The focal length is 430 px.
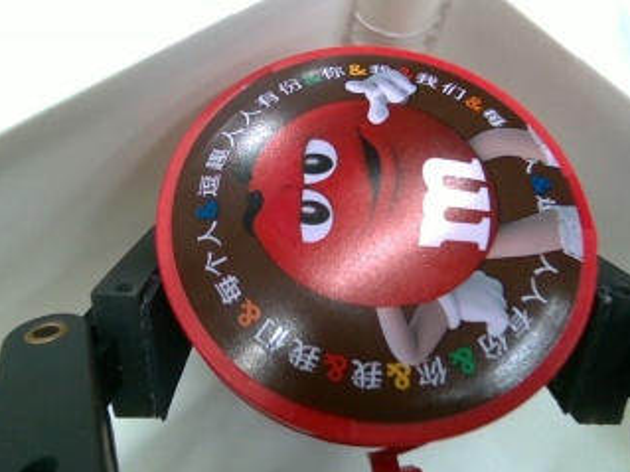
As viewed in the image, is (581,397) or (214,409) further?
(214,409)

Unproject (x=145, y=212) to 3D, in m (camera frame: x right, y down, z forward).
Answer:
(-0.037, -0.005, 0.093)

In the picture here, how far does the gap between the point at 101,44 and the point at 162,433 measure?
14.8cm

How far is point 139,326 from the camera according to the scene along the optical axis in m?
0.07

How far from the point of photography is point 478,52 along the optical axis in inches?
3.13

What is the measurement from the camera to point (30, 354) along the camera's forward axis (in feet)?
0.20

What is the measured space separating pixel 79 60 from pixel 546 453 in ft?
0.70

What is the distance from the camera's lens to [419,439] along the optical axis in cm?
5.6

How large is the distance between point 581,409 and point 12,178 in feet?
0.35

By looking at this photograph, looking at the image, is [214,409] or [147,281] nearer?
[147,281]

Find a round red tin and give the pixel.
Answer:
(374,241)

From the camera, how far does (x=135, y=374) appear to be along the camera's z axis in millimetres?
75

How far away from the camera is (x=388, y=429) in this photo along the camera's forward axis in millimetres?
56

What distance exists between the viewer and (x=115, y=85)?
70 mm

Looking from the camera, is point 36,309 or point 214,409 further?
point 214,409

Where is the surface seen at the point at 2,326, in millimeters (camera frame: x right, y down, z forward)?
(-69, 20, 93)

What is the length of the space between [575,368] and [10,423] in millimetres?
88

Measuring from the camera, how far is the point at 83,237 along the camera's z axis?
3.57 inches
